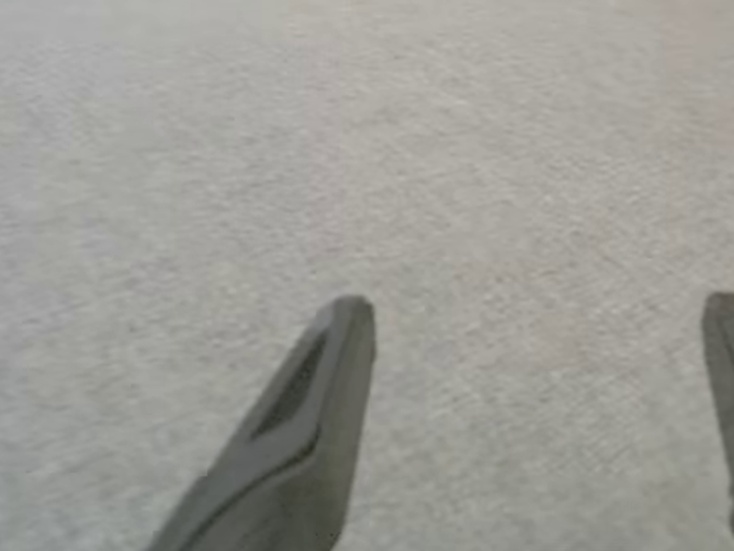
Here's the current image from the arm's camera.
(1) Nearer to camera: the surface at (464, 400), or the surface at (242, 106)?
Solution: surface at (464, 400)
(2) Which is nearer in depth, the surface at (311, 50) or the surface at (624, 335)?
Solution: surface at (624, 335)
(3) Need the closer of the surface at (629, 388) and the surface at (694, 548) to the camera.
Solution: surface at (694, 548)
(4) What's the camera's distance to the surface at (73, 140) (mm)? No need to be exact.
Solution: 226
(5) distance from the surface at (311, 50) to the surface at (624, 335) (mm)? No need to be exact.
Solution: 152
